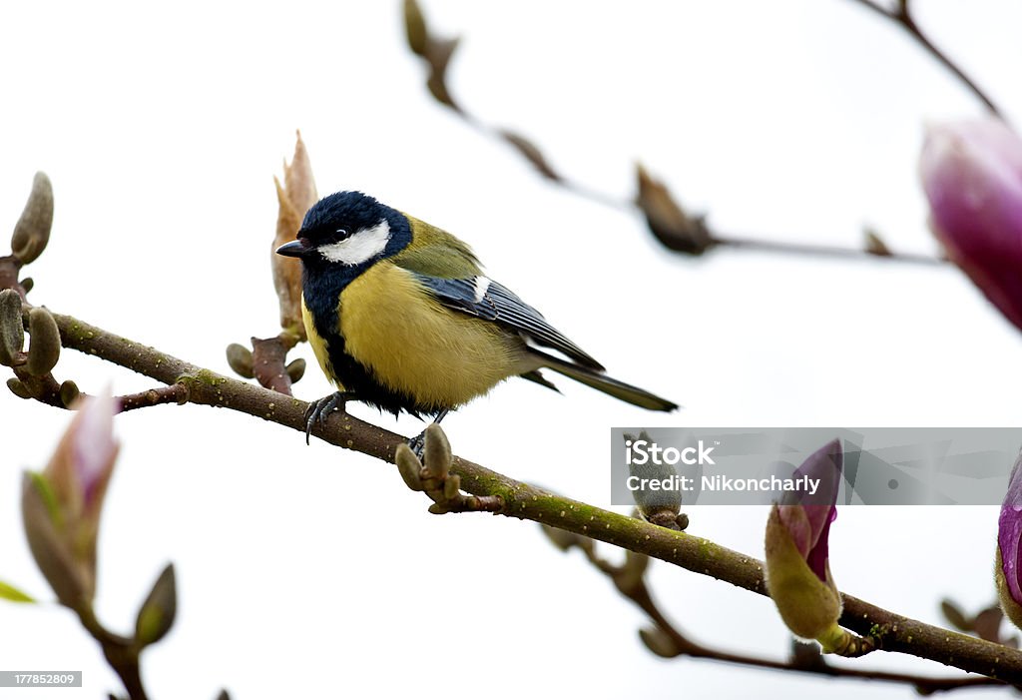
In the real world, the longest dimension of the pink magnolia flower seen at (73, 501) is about 0.053 meters.
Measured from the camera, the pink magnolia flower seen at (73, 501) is 0.457 meters away.
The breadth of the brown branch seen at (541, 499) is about 0.010 meters.
